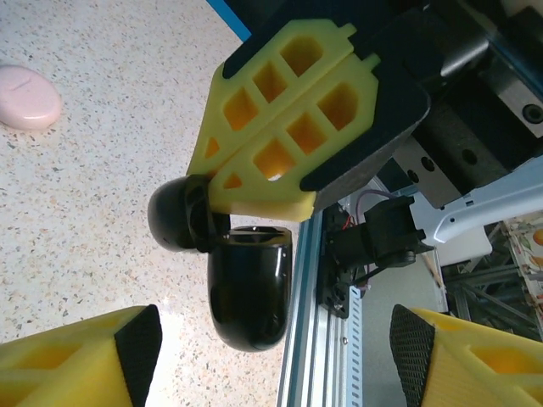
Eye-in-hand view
Operator: Is the gripper going to be short of the pale pink case at (27,95) even after moving 0.1 metres in the direction it points?
Robot: Yes
Operator: Distance from the jaw tips to the aluminium rail at (316,322) along the approach axis? Use m. Leave out the unit.
Robot: 0.250
Operator: Before grasping the black charging case at (248,289), what lateral and vertical alignment move is needed? Use m. Leave out the unit. Positive means right and up.
Robot: [-0.007, 0.020]
